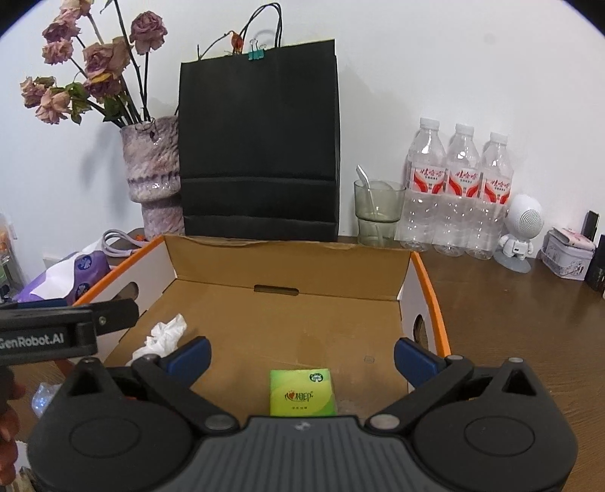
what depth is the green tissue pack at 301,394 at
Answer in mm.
200
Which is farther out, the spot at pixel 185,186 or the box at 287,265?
spot at pixel 185,186
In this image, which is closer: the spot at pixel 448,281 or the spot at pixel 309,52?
spot at pixel 309,52
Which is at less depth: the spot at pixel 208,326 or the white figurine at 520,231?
spot at pixel 208,326
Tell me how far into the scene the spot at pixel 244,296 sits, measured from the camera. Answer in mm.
346
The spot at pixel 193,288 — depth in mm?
362
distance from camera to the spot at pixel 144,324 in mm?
295
